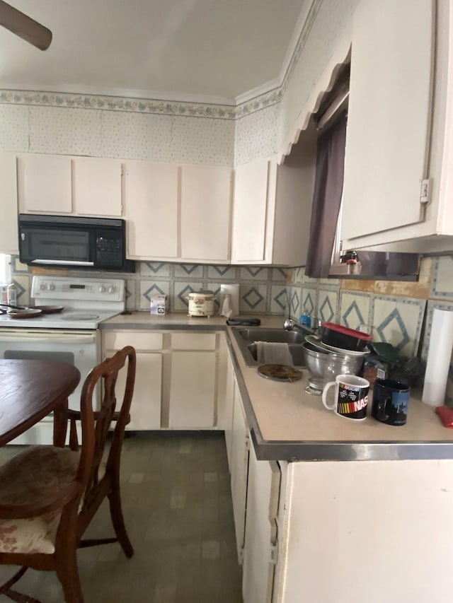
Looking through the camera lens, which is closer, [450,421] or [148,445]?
[450,421]

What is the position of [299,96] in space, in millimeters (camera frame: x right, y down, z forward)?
(376, -1055, 1562)

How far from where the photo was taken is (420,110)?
2.06 ft

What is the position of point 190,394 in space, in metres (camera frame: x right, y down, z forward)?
(-0.27, 0.69, 2.25)

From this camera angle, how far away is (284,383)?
3.62 ft

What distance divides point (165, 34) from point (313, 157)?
1138 millimetres

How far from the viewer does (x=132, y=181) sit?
2.35 metres

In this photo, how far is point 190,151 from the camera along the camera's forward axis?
2.38m

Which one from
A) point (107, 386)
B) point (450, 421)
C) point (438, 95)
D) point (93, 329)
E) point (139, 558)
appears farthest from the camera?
point (93, 329)

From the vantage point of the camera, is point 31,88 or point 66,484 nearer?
point 66,484

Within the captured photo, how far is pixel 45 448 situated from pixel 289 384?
105 cm

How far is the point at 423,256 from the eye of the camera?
1.04 m

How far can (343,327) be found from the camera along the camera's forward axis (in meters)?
1.21

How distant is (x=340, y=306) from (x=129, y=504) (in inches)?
62.3

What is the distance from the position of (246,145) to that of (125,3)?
107 centimetres

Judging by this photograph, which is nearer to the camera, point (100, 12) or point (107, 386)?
point (107, 386)

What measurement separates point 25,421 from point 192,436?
1637 mm

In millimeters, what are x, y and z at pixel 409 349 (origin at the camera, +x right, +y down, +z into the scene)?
(654, 172, 1086)

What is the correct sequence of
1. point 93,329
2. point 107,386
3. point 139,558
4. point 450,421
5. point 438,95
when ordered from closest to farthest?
1. point 438,95
2. point 450,421
3. point 107,386
4. point 139,558
5. point 93,329

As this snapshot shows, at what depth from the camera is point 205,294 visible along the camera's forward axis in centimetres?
240

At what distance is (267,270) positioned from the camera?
2707 millimetres

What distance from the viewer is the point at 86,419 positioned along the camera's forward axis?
2.96 ft

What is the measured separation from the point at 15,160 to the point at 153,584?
2775mm
